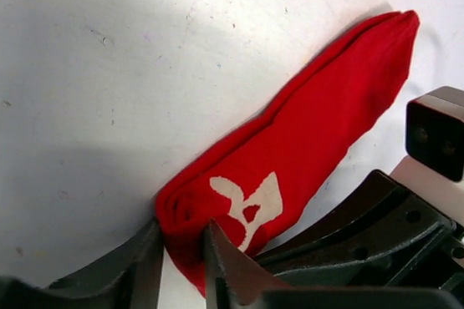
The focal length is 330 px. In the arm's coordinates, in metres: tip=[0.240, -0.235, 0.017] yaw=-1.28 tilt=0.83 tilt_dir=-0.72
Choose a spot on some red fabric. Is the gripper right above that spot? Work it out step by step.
Red fabric: at (266, 169)
Spot straight below the gripper: (182, 223)
Gap right in the image: about 0.055 m
Gap up in the image: about 0.012 m
Image right, in the arm's axes = (cos(yaw), sin(yaw)) = (cos(-1.28), sin(-1.28)) = (0.287, -0.958)
Image up, in the arm's axes = (-sin(yaw), cos(yaw)) = (0.958, 0.287)
Move = gap right * image right + gap up * image up = 0.055 * (0.287, -0.958) + 0.012 * (0.958, 0.287) = (0.027, -0.049) m
Goal = tip + move = (0.240, -0.235) + (0.027, -0.049) = (0.267, -0.284) m
Distance to move = sqrt(0.027^2 + (-0.049)^2) = 0.056 m
Lined up (within 0.02 m)? 0.056 >= 0.02, so no
